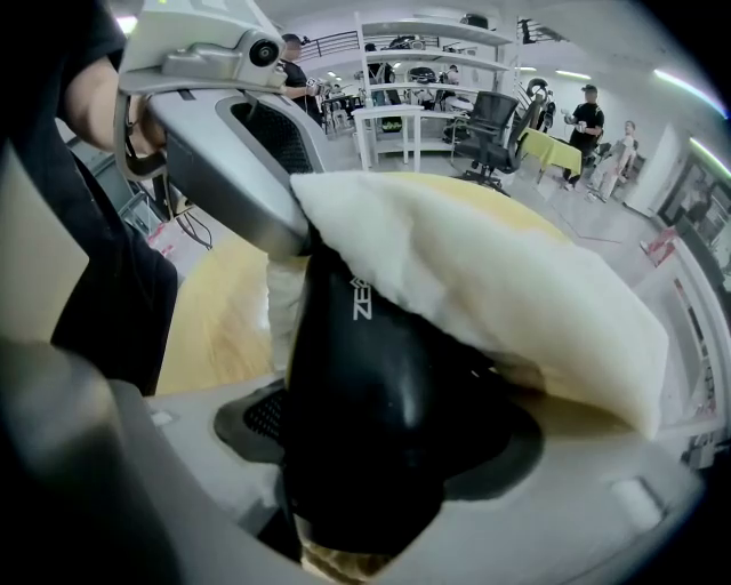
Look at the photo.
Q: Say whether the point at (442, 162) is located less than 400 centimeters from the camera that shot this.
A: Yes.
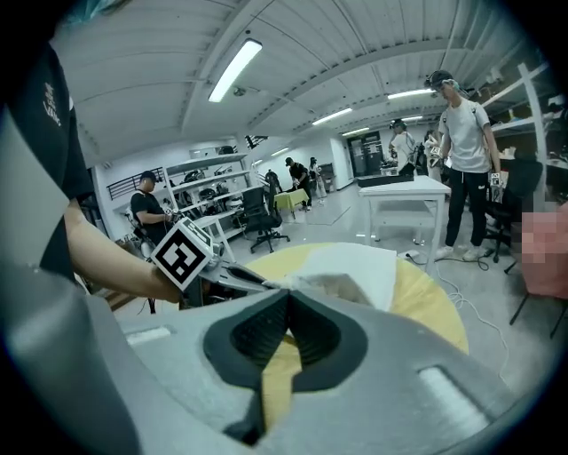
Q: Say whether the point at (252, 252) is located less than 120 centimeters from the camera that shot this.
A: No.
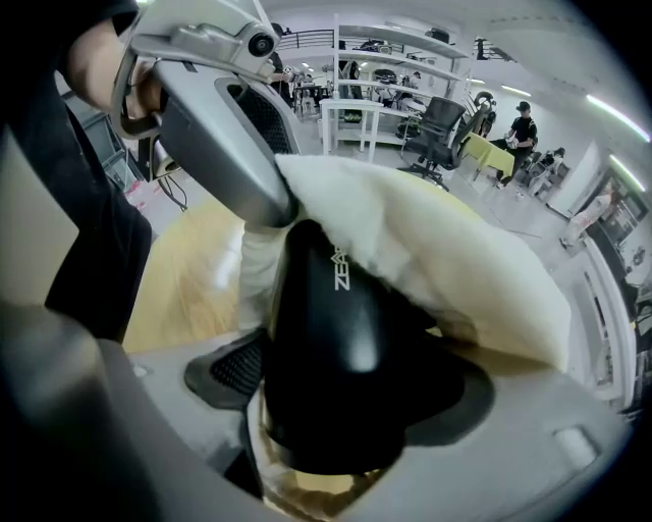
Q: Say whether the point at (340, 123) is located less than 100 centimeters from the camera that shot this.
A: No.
